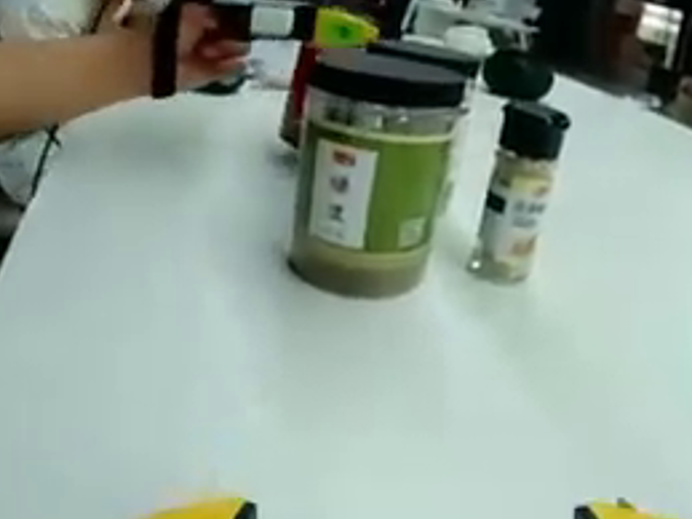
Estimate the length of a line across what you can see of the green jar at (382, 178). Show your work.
Actual size ≈ 7.5 cm
Edges: (299, 162), (441, 190)
Size in pixels = √((441 - 299)² + (190 - 162)²) = 145 px
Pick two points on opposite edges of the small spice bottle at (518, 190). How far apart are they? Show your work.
Actual size ≈ 11.0 cm
Edges: (496, 279), (540, 105)
Size in pixels = √((540 - 496)² + (279 - 105)²) = 179 px
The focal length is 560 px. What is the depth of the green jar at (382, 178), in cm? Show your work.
Distance from the camera = focal length × actual size / size in pixels = 560 × 7.5 / 145 = 29.0 cm
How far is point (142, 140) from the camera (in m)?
0.489
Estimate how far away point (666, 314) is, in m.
0.350
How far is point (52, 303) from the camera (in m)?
0.244
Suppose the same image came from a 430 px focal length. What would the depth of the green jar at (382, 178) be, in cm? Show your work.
Distance from the camera = focal length × actual size / size in pixels = 430 × 7.5 / 145 = 22.2 cm
